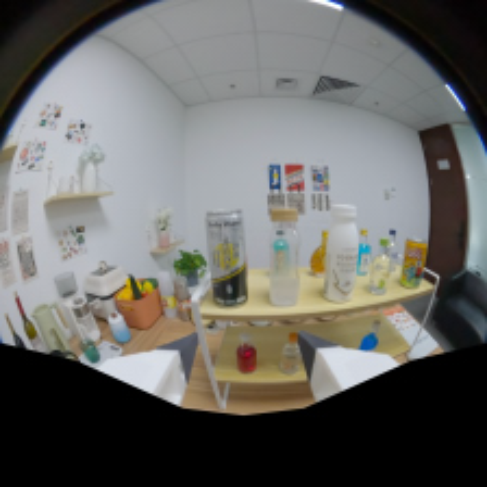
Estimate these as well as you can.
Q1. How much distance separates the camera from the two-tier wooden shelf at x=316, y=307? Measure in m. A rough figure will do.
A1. Maybe 0.26 meters.

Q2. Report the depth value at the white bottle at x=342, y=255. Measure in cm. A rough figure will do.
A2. The camera is 25 centimeters from the white bottle at x=342, y=255.

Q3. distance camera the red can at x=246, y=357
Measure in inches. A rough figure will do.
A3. It's about 12 inches away.

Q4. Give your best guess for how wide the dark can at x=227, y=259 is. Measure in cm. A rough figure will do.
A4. It measures about 5 centimeters.

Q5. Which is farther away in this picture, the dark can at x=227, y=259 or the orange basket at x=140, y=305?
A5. That's the orange basket.

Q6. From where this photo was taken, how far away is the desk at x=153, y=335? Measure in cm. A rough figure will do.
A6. Maybe 65 centimeters.

